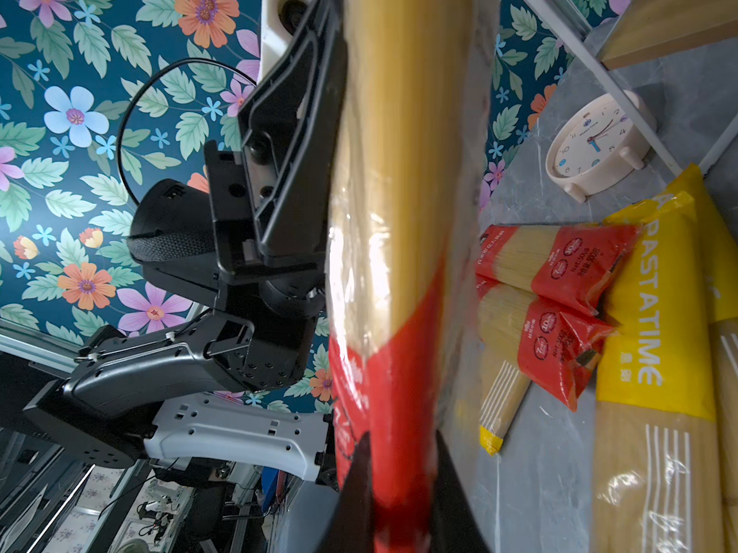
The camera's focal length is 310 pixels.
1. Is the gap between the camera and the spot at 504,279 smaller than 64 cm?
yes
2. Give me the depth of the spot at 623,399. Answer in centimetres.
about 22.7 cm
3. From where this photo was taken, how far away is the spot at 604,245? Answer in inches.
about 10.4 in
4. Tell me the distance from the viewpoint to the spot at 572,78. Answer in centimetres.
about 52.6 cm
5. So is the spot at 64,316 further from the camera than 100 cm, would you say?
no
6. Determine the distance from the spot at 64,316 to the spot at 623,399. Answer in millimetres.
about 878 mm
